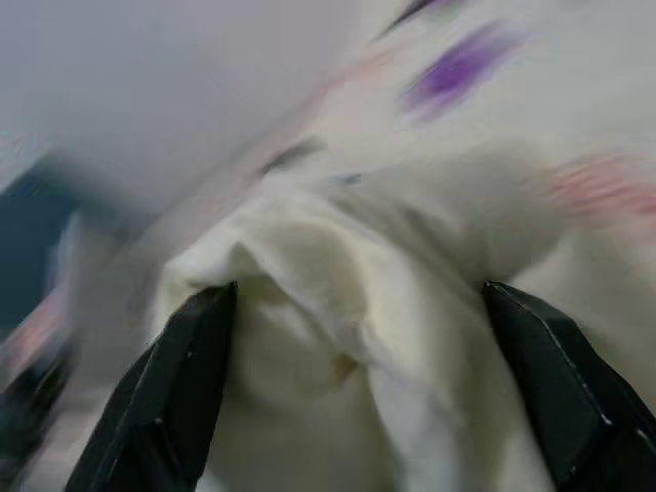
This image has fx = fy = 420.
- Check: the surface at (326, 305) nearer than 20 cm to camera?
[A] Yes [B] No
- A
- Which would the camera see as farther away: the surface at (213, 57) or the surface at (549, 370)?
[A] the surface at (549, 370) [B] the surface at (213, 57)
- B
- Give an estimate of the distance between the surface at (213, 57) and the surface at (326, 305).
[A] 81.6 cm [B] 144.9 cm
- A
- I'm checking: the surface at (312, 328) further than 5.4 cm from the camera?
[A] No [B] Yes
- B
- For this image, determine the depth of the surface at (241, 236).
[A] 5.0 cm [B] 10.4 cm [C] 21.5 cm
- B
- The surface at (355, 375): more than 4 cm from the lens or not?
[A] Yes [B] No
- A
